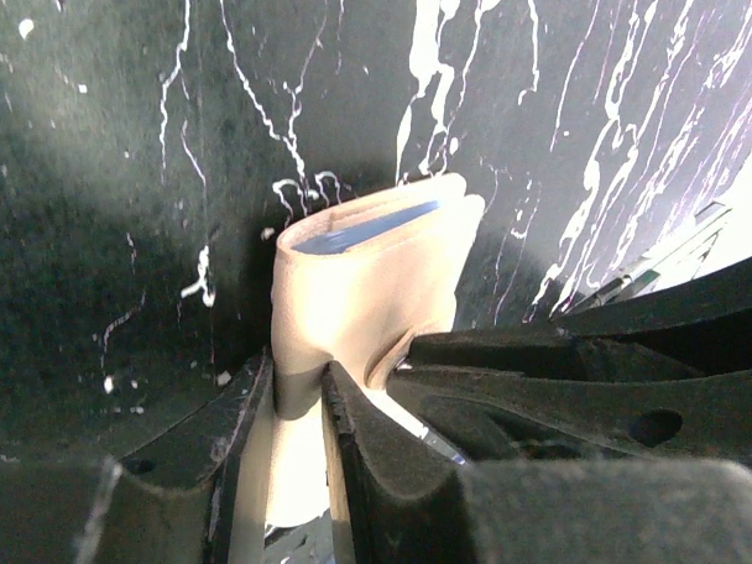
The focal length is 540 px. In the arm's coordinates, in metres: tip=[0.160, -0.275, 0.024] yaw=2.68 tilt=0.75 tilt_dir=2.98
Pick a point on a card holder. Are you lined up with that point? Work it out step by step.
Card holder: at (370, 291)
Spot straight below the gripper: (294, 365)
Offset right in the image ≈ 0.017 m
Offset up in the image ≈ 0.023 m
Image right, in the arm's axes = (cos(yaw), sin(yaw)) = (cos(2.68), sin(2.68)) = (-0.895, 0.445)
Image up, in the arm's axes = (-sin(yaw), cos(yaw)) = (-0.445, -0.895)
Move = offset right · image right + offset up · image up = 0.017 · (-0.895, 0.445) + 0.023 · (-0.445, -0.895) = (-0.025, -0.013) m
New position = tip + move = (0.160, -0.275) + (-0.025, -0.013) = (0.135, -0.288) m
Distance to move = √((-0.025)² + (-0.013)²) = 0.028 m
Lined up (within 0.02 m)? 0.028 ≥ 0.02, so no
